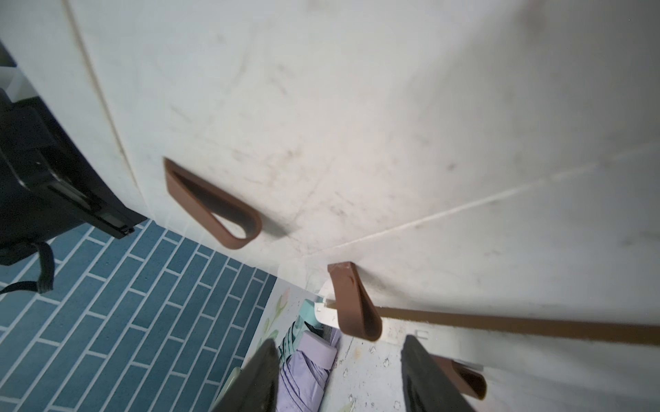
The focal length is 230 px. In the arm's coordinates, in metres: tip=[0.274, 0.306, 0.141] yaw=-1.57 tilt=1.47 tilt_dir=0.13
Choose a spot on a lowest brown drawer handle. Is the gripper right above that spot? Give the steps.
Lowest brown drawer handle: pixel (200, 198)
Where the gripper would land: (473, 404)
Gap right in the image ≈ 0.016 m (measured in the arm's xy plane; from this camera angle, the point appears left of the landing spot)
Gap up in the image ≈ 0.017 m
Image right, in the arm's axes = (cos(yaw), sin(yaw)) = (cos(-1.57), sin(-1.57)) = (0.001, -1.000)
Image up, in the arm's axes = (-sin(yaw), cos(yaw)) = (1.000, 0.001)
Move = gap right × image right + gap up × image up = 0.016 × (0.001, -1.000) + 0.017 × (1.000, 0.001) = (0.017, -0.016) m
Target = tip + move = (0.274, 0.306) + (0.017, -0.016) = (0.291, 0.290) m
Distance to move = √(0.017² + (-0.016)²) = 0.023 m
Lined up (within 0.02 m)? 0.023 ≥ 0.02, so no
